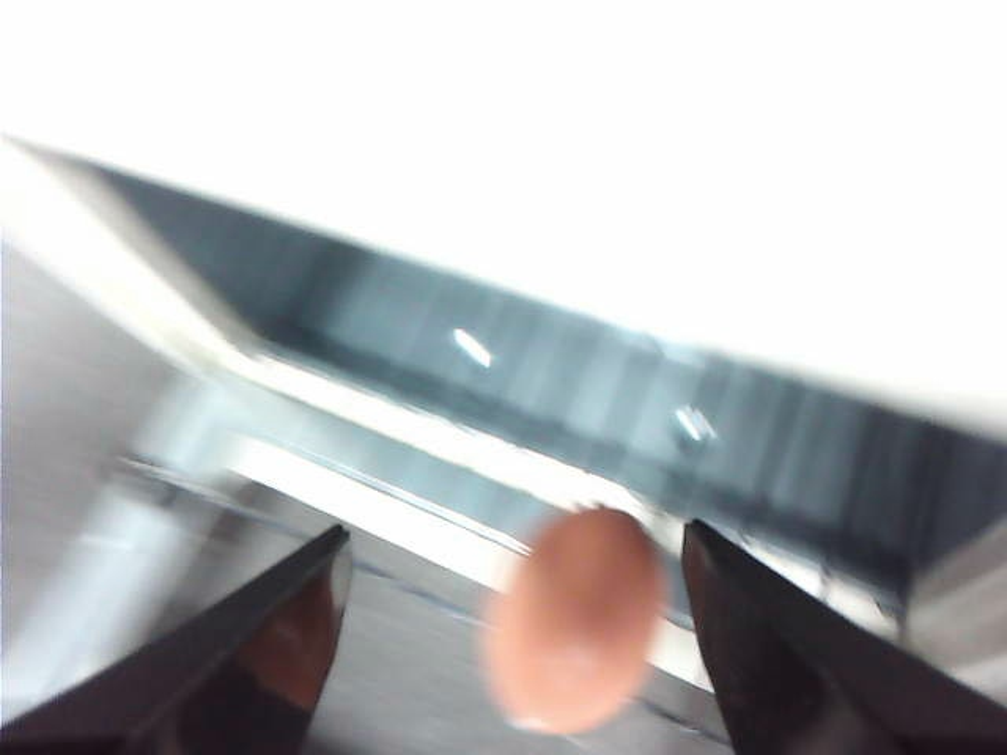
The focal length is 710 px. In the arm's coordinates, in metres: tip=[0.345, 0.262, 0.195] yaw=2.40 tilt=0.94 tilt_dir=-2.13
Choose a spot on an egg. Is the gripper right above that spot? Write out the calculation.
Egg: pixel (575, 620)
Spot straight below the gripper: (572, 619)
Offset right in the picture ≈ 0.001 m
Offset up in the picture ≈ 0.000 m
Picture right, in the arm's axes = (cos(yaw), sin(yaw)) = (cos(2.40), sin(2.40)) = (-0.737, 0.675)
Picture up, in the arm's axes = (-sin(yaw), cos(yaw)) = (-0.675, -0.737)
Move = offset right · picture right + offset up · picture up = 0.001 · (-0.737, 0.675) + 0.000 · (-0.675, -0.737) = (-0.001, 0.001) m
Goal = tip + move = (0.345, 0.262) + (-0.001, 0.001) = (0.344, 0.263) m
Distance to move = √((-0.001)² + 0.001²) = 0.001 m
Lined up (within 0.02 m)? 0.001 < 0.02, so yes
